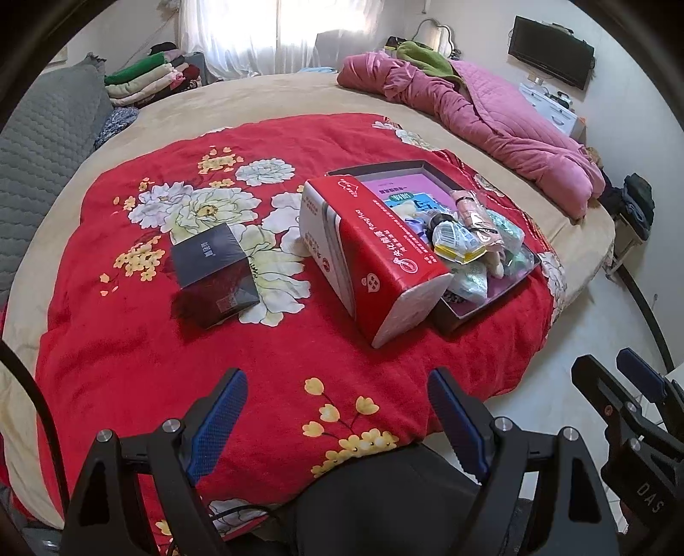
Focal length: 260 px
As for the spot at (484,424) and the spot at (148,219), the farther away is the spot at (148,219).
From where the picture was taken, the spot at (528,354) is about 11.5 in away.
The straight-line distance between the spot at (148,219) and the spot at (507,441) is 20.6 in.
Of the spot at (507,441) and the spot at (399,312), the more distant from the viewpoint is the spot at (399,312).
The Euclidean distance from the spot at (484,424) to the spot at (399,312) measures 5.7 in.
